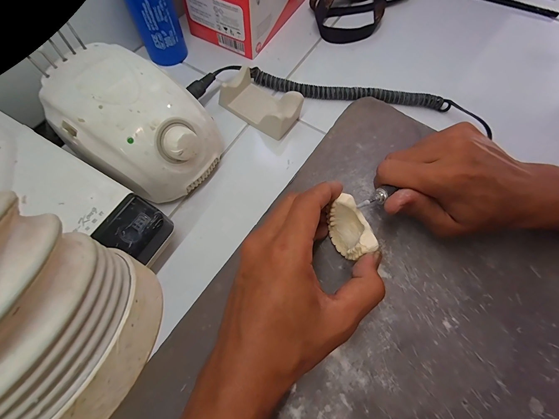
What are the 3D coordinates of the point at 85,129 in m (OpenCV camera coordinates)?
(-0.156, -0.065, 0.212)

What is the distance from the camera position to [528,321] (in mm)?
234

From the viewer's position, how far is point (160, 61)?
1.116ft

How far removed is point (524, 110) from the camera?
0.511 m

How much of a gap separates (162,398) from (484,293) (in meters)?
0.291

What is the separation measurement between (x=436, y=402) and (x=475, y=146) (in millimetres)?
205

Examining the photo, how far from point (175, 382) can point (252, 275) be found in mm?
121

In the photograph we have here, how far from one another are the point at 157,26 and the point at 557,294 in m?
0.490

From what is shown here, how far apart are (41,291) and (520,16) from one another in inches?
26.07

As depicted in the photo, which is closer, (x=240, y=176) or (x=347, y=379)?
(x=347, y=379)

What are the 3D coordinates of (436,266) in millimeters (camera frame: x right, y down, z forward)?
(149, 54, 250)

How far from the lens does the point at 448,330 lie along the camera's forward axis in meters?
0.228

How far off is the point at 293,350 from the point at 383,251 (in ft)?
0.452

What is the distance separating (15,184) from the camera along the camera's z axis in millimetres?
196

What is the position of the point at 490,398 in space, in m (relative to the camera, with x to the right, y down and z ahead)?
(0.169, 0.151, 0.210)

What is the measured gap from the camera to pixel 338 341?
171 mm

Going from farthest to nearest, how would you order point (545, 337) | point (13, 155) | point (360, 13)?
point (360, 13), point (545, 337), point (13, 155)

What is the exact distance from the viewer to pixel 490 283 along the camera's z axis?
0.246 m

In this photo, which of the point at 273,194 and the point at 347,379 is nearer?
the point at 347,379

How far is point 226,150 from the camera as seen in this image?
29.8cm

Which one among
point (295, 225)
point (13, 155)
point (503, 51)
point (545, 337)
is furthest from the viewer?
point (503, 51)

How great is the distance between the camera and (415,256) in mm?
253

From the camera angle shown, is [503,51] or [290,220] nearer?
[290,220]
